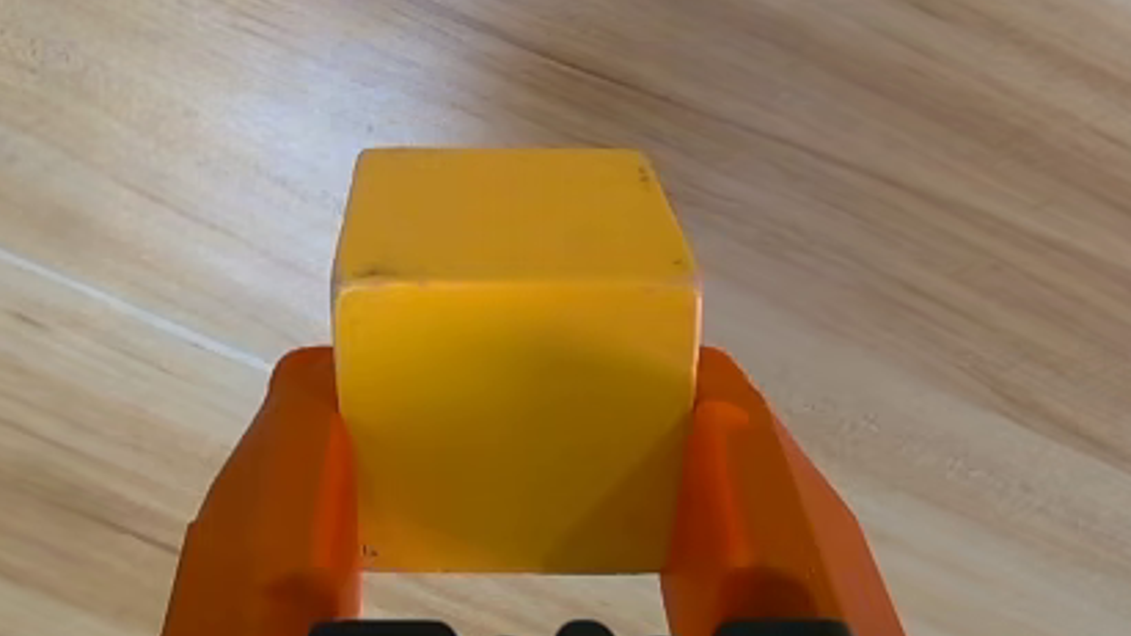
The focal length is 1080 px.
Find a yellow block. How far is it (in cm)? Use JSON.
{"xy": [513, 287], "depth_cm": 11.8}
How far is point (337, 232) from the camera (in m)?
0.259
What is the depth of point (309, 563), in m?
0.102
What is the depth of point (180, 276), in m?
0.265
